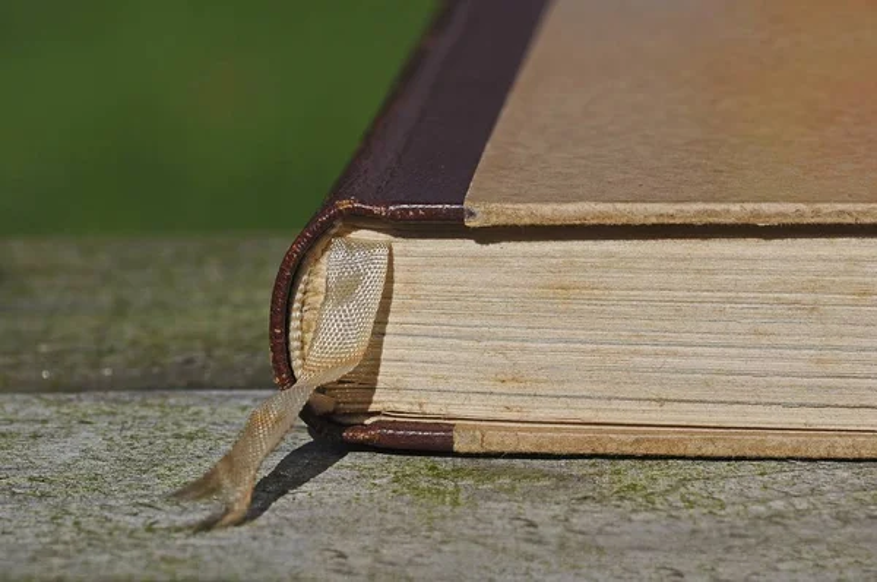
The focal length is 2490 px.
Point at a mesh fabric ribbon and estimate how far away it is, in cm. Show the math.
Location: (317, 370)
Edge pixels: (206, 525), (385, 242)
Size in the image = √((385 − 206)² + (525 − 242)²) = 335 px
True size ≈ 4.2 cm
Depth = focal length × true size / size in the image = 2490 × 4.2 / 335 = 31.2 cm
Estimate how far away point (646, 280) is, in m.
0.311
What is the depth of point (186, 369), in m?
0.370
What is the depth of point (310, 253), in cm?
31.3
